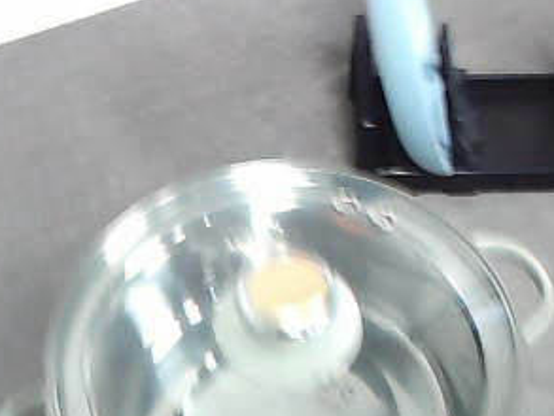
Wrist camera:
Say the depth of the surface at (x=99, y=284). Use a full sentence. The range from the camera to the surface at (x=99, y=284) is 46.2 centimetres.
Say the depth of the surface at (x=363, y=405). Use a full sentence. The range from the camera to the surface at (x=363, y=405) is 52.3 centimetres.
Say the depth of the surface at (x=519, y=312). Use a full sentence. The range from the camera to the surface at (x=519, y=312) is 45.3 centimetres.
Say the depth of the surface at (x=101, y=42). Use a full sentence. The range from the camera to the surface at (x=101, y=42) is 80.3 centimetres.
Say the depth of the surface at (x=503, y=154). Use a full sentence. The range from the camera to the surface at (x=503, y=154) is 70.1 centimetres.
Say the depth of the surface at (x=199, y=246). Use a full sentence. The range from the camera to the surface at (x=199, y=246) is 49.4 centimetres.
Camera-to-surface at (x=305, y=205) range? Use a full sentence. Looking through the camera, the surface at (x=305, y=205) is about 49.5 centimetres away.
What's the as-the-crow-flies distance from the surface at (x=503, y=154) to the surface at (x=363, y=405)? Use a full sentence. The 3D distance between the surface at (x=503, y=154) and the surface at (x=363, y=405) comes to 27.6 centimetres.
